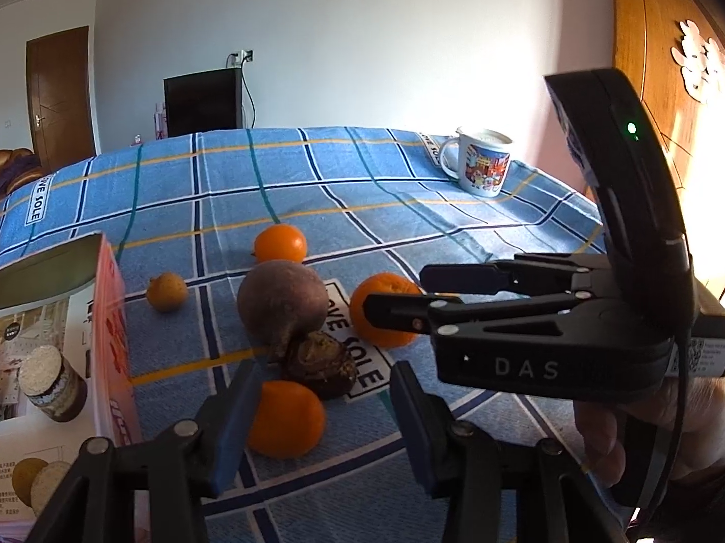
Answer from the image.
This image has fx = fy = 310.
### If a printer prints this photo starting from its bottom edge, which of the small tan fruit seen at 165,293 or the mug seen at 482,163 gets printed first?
The small tan fruit

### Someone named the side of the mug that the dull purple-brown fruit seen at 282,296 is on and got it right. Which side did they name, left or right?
Left

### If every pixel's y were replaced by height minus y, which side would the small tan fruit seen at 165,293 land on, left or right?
Left

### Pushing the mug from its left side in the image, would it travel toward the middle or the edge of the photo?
The edge

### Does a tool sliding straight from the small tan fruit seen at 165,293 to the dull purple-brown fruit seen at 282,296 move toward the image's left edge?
No

